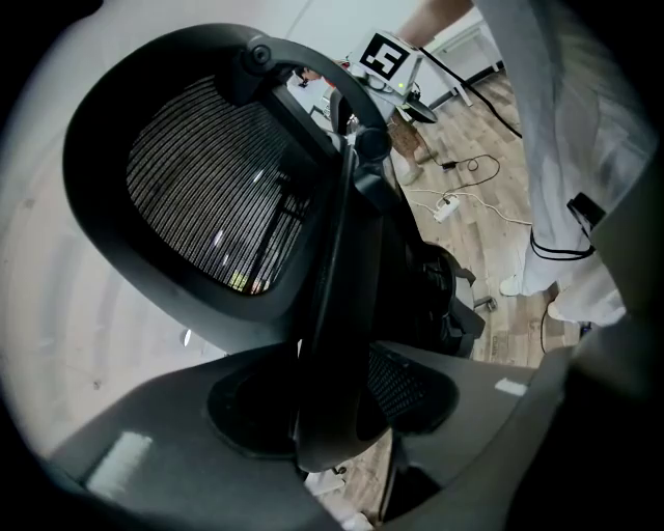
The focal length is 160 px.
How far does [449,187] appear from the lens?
3.407ft

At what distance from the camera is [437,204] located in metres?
1.083

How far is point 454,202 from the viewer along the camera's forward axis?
954mm

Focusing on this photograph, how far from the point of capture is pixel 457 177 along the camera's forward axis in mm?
993

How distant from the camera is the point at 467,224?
0.865m

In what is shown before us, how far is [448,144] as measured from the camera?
1110 millimetres

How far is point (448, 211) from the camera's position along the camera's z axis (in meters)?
0.989

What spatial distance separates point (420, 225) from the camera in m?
1.218
